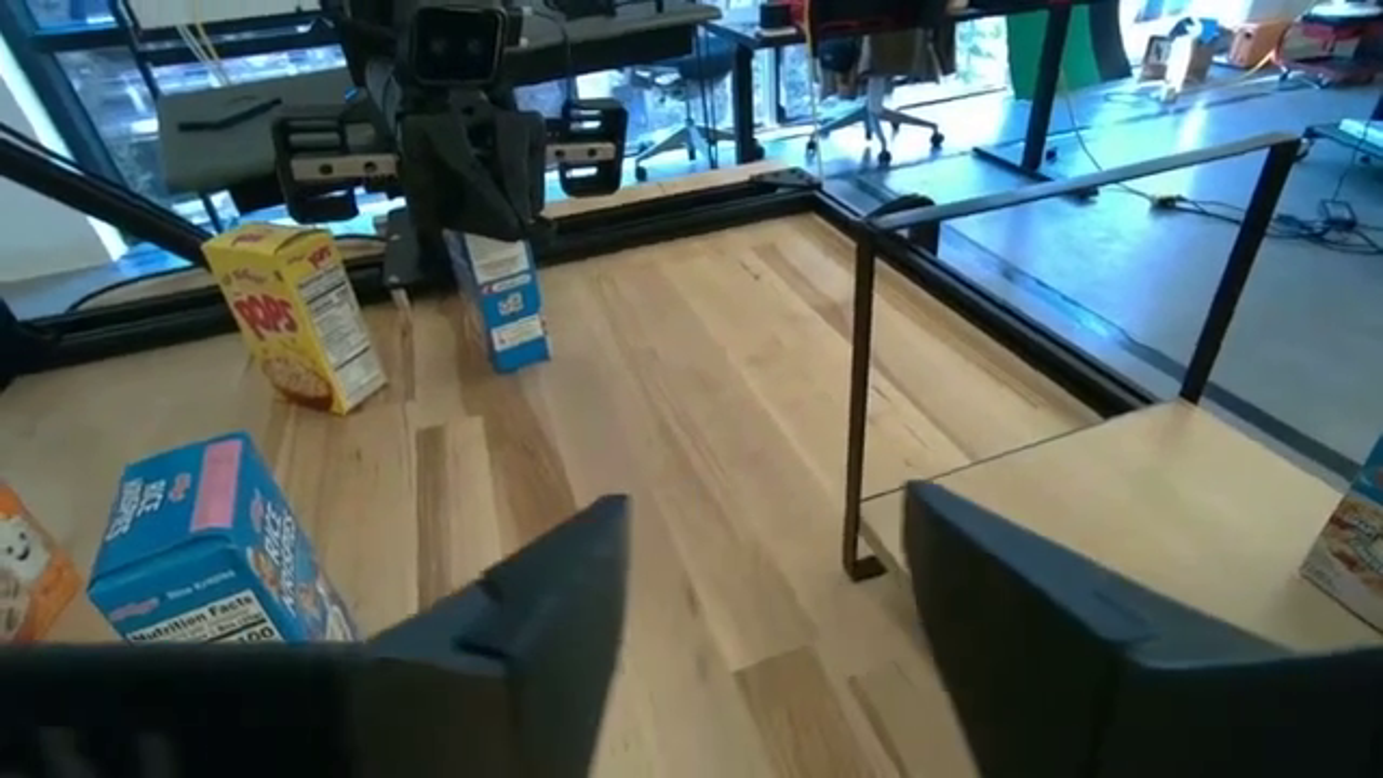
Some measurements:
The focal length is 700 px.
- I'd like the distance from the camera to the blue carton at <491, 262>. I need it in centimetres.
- 48 cm
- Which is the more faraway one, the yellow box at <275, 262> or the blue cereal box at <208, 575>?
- the yellow box
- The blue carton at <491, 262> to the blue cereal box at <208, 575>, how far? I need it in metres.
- 0.29 m
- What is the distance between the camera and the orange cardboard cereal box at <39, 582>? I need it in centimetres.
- 35 cm
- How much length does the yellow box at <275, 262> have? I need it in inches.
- 5 in
